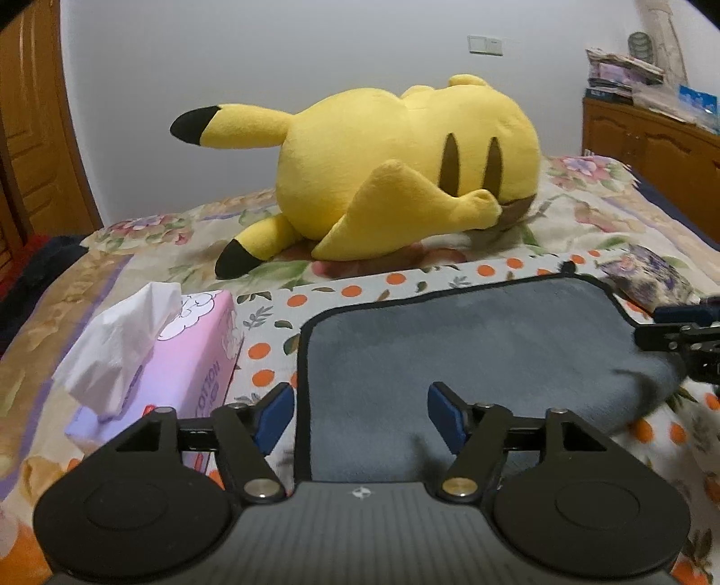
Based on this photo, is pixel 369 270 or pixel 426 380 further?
pixel 369 270

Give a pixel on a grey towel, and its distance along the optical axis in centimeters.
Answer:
(473, 360), 23.3 centimeters

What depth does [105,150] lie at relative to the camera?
3.664ft

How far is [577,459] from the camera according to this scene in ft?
0.201

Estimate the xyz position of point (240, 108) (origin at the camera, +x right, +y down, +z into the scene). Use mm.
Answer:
(-157, -260, 351)

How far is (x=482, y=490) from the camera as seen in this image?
2.31 inches

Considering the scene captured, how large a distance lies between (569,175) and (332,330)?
0.754m

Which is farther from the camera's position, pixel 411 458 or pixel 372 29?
pixel 372 29

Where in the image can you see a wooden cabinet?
(652, 144)

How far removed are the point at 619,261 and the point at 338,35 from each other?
4.513 ft

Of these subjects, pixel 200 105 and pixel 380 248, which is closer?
pixel 380 248

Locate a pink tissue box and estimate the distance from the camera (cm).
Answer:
[179,360], 19.6 cm

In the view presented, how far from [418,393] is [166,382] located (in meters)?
0.162

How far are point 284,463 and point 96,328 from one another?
0.139m

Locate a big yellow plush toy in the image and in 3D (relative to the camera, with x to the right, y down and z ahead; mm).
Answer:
(405, 171), at (41, -136, 305)

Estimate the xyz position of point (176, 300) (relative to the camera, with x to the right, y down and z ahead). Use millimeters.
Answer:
(-147, -9, 236)

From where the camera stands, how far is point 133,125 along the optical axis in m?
1.092

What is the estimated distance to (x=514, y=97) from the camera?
1244 millimetres

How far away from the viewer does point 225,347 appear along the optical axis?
24.8cm

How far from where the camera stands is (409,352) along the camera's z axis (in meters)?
0.249

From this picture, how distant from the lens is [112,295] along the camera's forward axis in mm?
408
